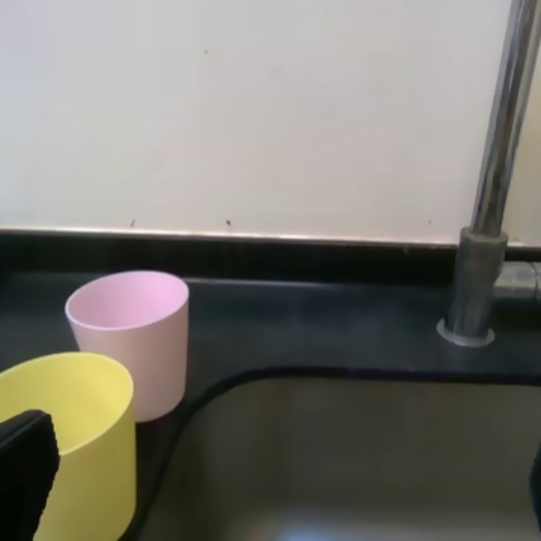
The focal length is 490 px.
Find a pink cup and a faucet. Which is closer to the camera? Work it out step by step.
Pink cup: at (126, 310), depth: about 34.8 cm
Faucet: at (487, 278), depth: about 39.1 cm
Depths: 34.8 < 39.1
Closer to the camera: pink cup
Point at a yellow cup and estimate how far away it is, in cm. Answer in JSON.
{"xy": [74, 385], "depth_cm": 26.5}
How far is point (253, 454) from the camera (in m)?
0.40
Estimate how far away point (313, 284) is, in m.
0.51
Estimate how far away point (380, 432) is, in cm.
40.8
